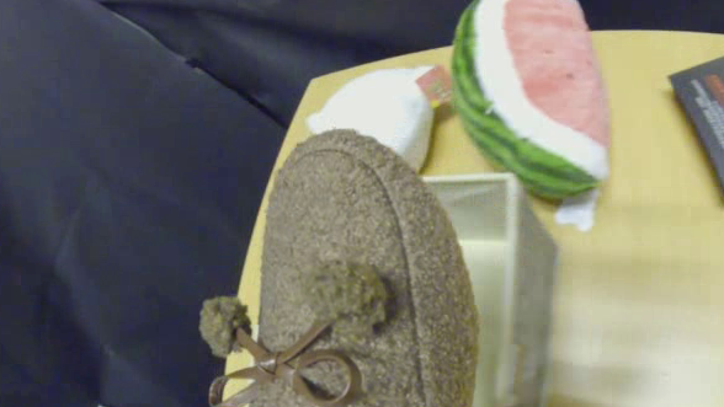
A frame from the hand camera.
Give me the range from the camera to the watermelon-slice plush at pixel <536, 91>. (Unit: millimetres) Answer in JSON.
=> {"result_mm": 295}
Give me the range from the camera to pixel <626, 385>. (Unit: millimetres) Answer in JSON.
=> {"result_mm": 242}
Give me the range from the camera to the white storage box at pixel <515, 294>. (Unit: millimetres) Answer in JSON.
=> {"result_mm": 196}
